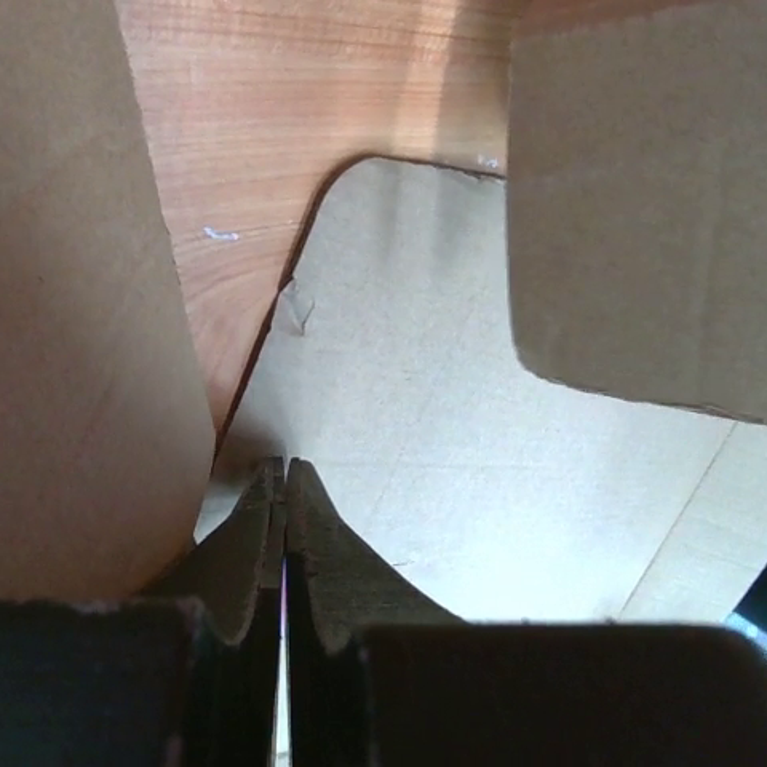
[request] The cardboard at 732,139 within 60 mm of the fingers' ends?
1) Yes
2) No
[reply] 2) No
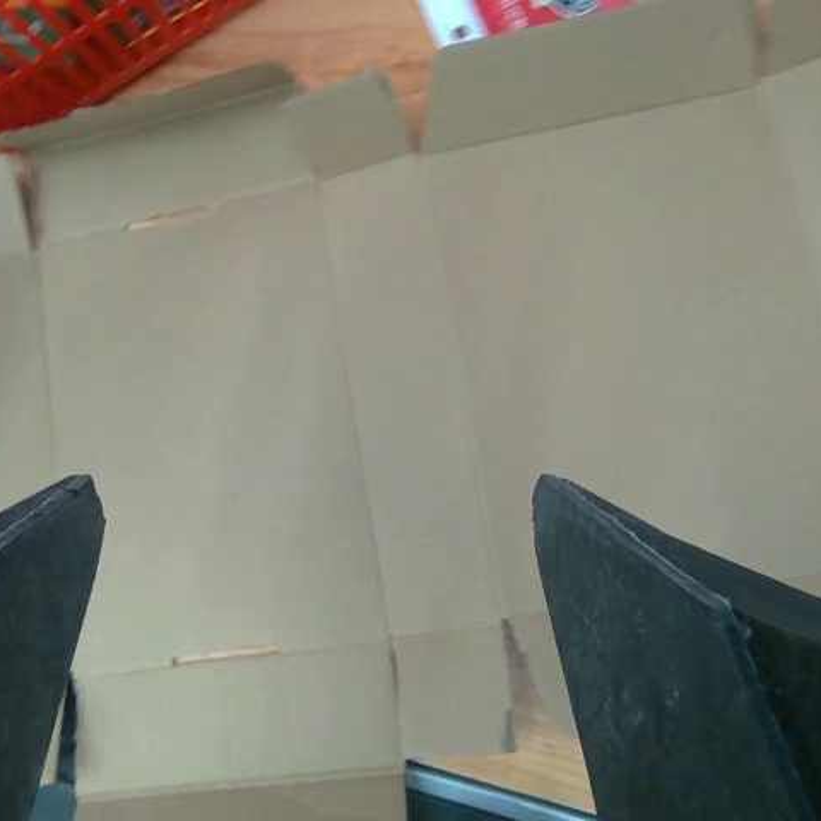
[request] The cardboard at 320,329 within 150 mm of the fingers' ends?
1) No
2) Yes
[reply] 1) No
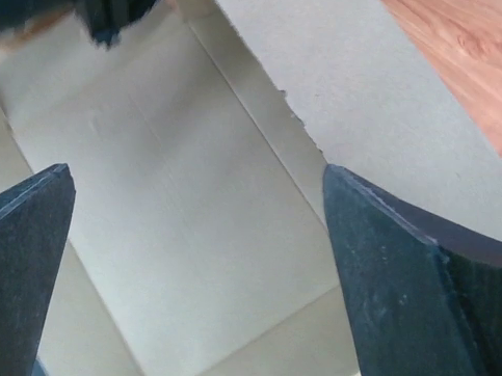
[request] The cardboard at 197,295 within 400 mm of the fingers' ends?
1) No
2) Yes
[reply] 2) Yes
